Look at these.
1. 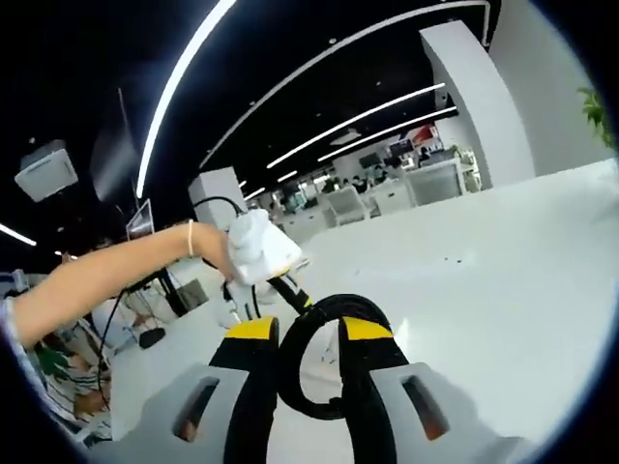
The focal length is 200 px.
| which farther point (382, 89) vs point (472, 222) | point (382, 89) |
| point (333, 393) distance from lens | 0.17 metres |
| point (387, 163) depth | 4.55 metres |
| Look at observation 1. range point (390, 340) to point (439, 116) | 5.53 metres |
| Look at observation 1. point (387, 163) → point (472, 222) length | 4.66 metres |
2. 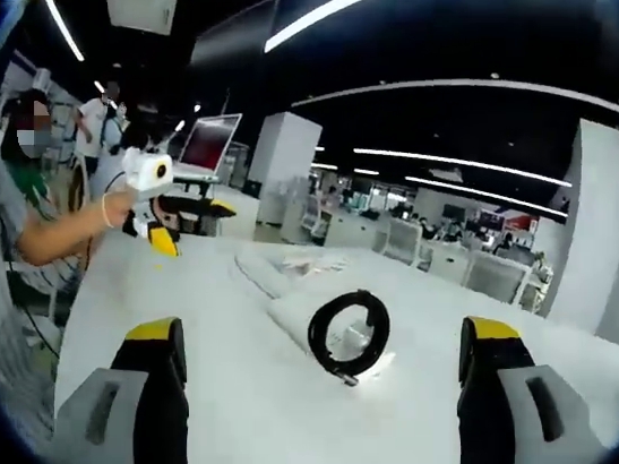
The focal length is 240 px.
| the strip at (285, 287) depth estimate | 0.54 metres |
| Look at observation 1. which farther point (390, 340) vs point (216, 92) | point (216, 92) |
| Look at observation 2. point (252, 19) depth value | 0.60 metres |
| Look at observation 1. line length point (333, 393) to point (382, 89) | 4.56 metres |
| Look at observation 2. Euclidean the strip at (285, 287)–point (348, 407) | 0.34 metres |
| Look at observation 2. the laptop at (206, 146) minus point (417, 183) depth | -3.98 metres |
